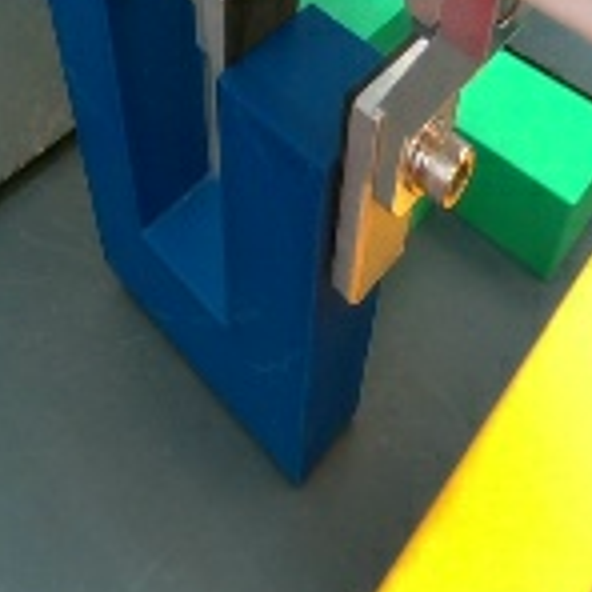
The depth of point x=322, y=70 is 13.9 cm.
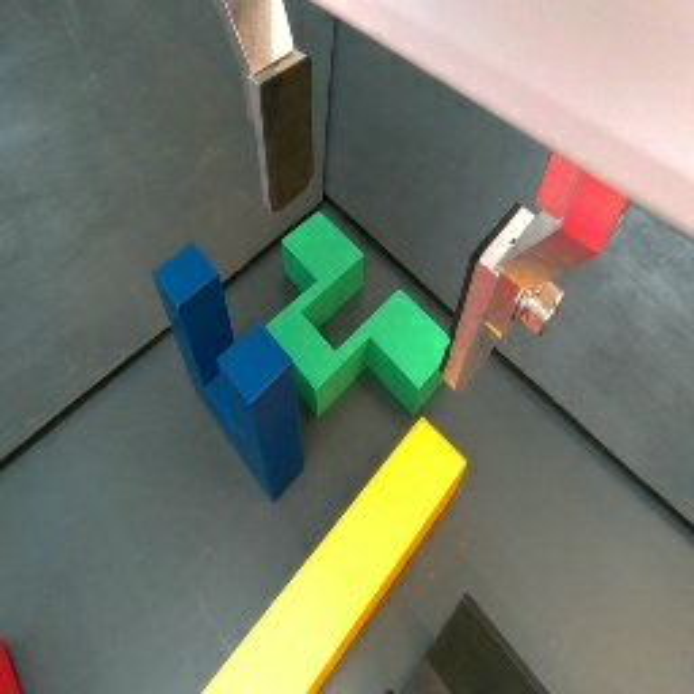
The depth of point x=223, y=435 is 32.2 cm.
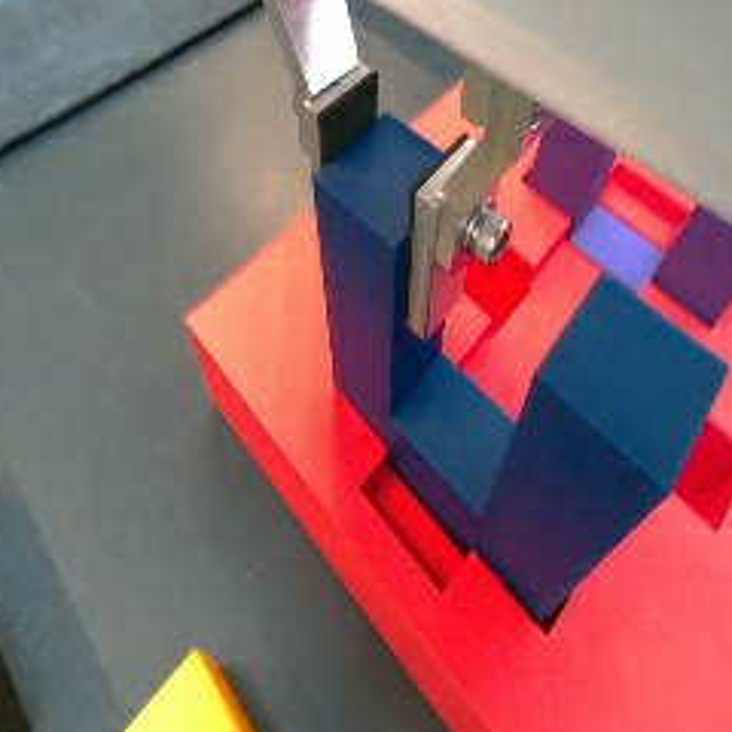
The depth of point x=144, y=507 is 22.6 cm.
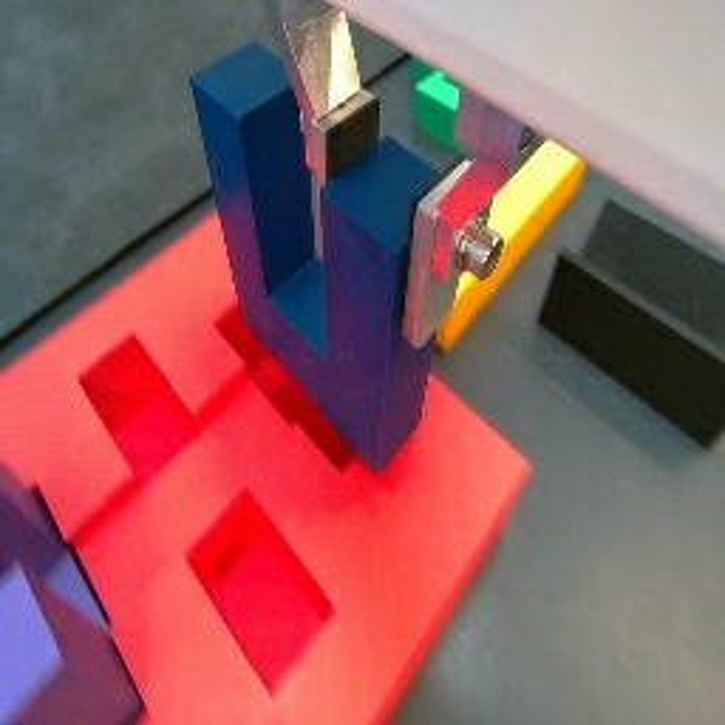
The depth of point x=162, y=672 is 16.9 cm.
